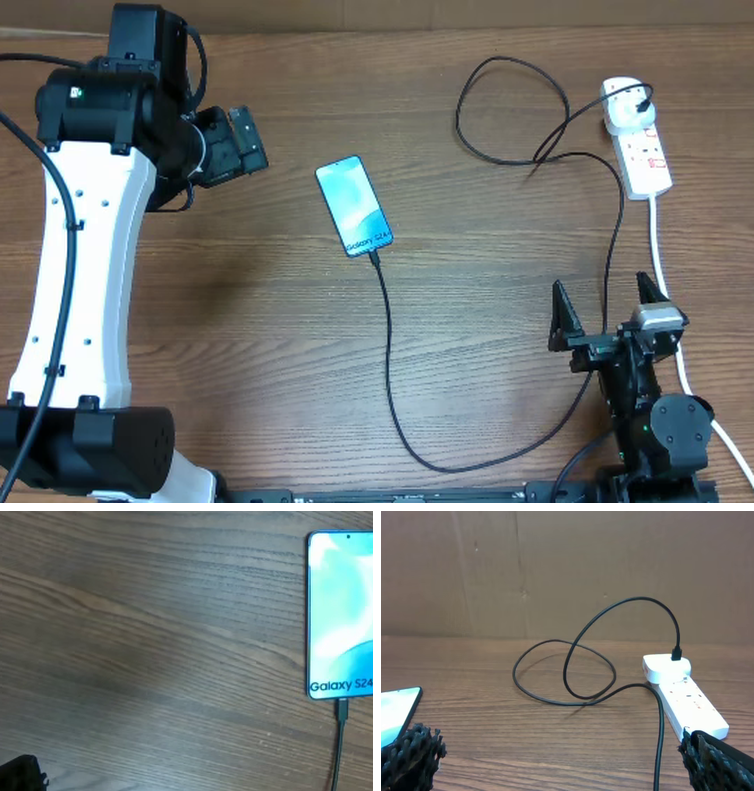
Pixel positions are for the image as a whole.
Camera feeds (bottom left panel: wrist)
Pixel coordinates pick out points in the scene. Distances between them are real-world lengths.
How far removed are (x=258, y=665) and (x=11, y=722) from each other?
0.227m

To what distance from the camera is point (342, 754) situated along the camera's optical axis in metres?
0.367

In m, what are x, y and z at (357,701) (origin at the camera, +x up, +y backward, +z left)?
(-0.052, -0.358, -0.173)

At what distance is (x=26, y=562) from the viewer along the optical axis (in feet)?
1.036

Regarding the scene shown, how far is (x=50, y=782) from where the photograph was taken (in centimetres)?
35.2

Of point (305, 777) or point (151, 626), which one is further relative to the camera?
point (305, 777)

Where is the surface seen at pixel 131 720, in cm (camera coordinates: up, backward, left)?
(-6.4, -34.6, 5.0)

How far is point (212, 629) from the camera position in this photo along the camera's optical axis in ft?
1.100

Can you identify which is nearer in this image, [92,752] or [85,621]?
[85,621]

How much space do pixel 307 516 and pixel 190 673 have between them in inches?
7.04

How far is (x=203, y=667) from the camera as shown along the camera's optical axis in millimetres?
341

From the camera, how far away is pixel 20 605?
32.2 centimetres

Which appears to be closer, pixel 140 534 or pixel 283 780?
pixel 140 534

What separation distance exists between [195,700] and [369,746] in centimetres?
19.0

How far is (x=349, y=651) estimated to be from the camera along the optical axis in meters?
0.338

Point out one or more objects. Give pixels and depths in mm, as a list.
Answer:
- phone [346, 614]: 332 mm

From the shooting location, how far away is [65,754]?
0.348 metres

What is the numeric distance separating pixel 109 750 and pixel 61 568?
0.168m
